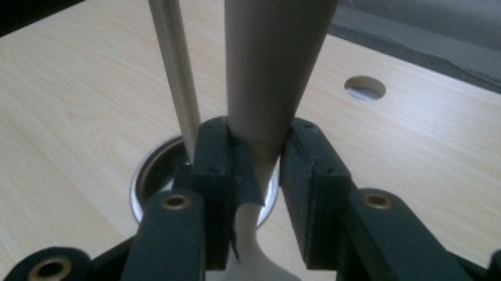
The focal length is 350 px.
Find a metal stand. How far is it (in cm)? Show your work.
Position in the image: (164, 41)
Endpoints: (158, 45), (185, 39)
Size in pixels = √((185 - 158)² + (45 - 39)²) = 28 px
True size ≈ 1.8 cm
Distance = focal length × true size / size in pixels = 350 × 1.8 / 28 = 22.5 cm
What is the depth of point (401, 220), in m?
0.07
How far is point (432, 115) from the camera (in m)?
0.39
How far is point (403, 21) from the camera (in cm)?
169.2
